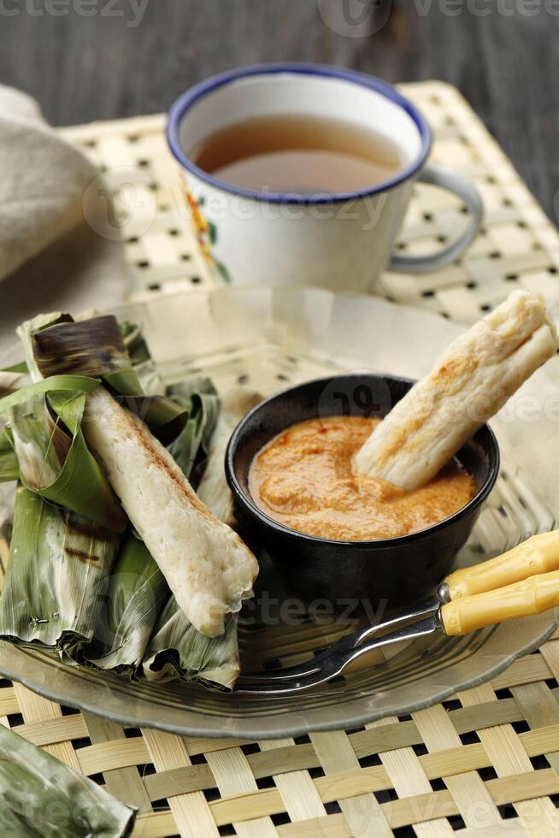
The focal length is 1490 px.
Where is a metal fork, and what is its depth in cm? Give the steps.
Position in the image: (344, 652)
Endpoints: (237, 693), (438, 610)
Size in the image = sqrt((438 - 237)^2 + (693 - 610)^2) = 217 px
Physical size: about 5.6 cm
Distance = focal length * physical size / size in the image = 1490 * 5.6 / 217 = 38.5 cm
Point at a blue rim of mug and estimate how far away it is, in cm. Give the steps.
Position in the image: (302, 70)
Endpoints: (168, 124), (430, 137)
Size in the image = sqrt((430 - 168)^2 + (137 - 124)^2) = 262 px
Physical size: about 8.9 cm
Distance = focal length * physical size / size in the image = 1490 * 8.9 / 262 = 50.6 cm
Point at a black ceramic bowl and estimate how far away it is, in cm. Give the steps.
Position in the image: (354, 558)
Endpoints: (249, 415), (441, 576)
Size in the image = sqrt((441 - 249)^2 + (576 - 415)^2) = 251 px
Physical size: about 6.7 cm
Distance = focal length * physical size / size in the image = 1490 * 6.7 / 251 = 39.8 cm
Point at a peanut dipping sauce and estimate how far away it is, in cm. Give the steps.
Position in the image: (339, 490)
Endpoints: (250, 466), (464, 505)
Size in the image = sqrt((464 - 250)^2 + (505 - 466)^2) = 218 px
Physical size: about 5.9 cm
Distance = focal length * physical size / size in the image = 1490 * 5.9 / 218 = 40.3 cm
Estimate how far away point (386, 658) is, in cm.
39.2
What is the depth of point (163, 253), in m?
0.55
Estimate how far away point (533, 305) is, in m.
0.39
